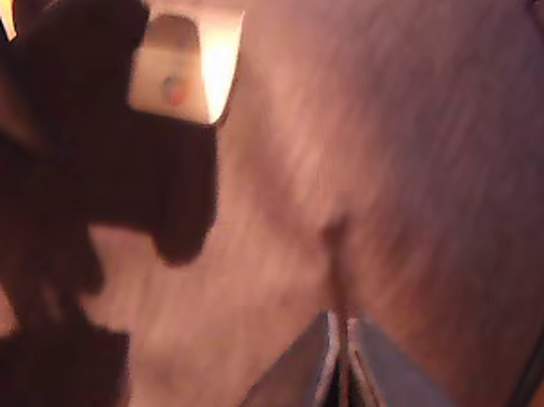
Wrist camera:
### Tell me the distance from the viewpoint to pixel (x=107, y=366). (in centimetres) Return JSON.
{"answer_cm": 31.4}

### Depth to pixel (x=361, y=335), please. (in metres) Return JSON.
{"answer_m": 0.119}

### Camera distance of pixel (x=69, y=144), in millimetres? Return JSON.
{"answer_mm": 344}

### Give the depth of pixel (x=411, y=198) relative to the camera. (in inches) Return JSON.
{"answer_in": 12.9}

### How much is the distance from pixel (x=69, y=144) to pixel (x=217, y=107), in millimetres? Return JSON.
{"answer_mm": 63}

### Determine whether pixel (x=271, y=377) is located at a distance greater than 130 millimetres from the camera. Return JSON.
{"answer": false}

